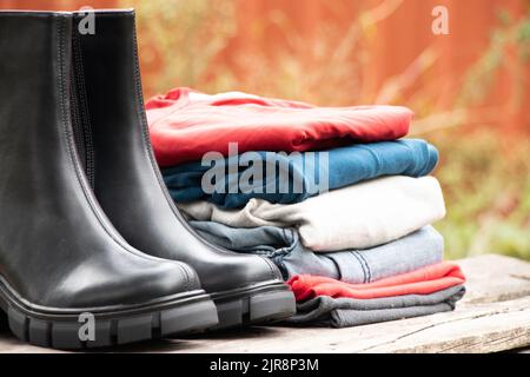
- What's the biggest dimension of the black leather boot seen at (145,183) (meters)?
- 0.294 meters
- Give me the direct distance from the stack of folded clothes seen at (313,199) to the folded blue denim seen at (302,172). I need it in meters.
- 0.030 meters
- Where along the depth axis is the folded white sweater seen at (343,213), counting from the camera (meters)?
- 1.280 meters
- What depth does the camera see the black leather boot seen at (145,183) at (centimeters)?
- 122.9 centimeters
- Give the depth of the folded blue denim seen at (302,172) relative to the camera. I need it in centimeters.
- 125.8 centimeters
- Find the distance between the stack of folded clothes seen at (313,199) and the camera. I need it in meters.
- 1.273 meters
